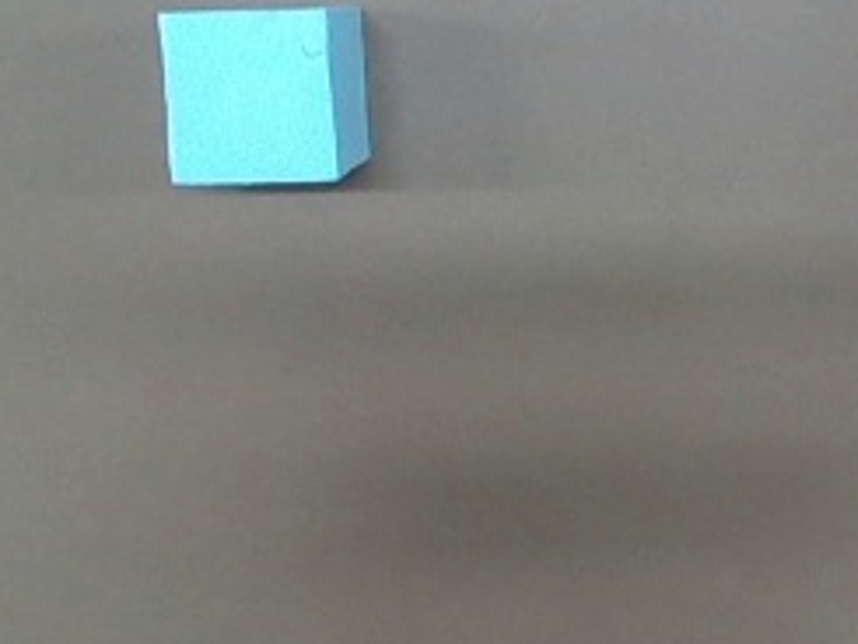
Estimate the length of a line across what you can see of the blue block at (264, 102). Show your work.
Real size ≈ 5.9 cm
Opposite edges: (262, 13), (267, 184)
Size in pixels = √((267 - 262)² + (184 - 13)²) = 171 px
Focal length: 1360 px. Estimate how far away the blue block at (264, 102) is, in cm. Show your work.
Distance = focal length · real size / size in pixels = 1360 · 5.9 / 171 = 46.9 cm
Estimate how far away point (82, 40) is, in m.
0.52
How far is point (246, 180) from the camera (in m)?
0.48
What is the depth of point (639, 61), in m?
0.52
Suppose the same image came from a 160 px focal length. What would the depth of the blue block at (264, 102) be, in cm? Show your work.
Distance = focal length · real size / size in pixels = 160 · 5.9 / 171 = 5.5 cm
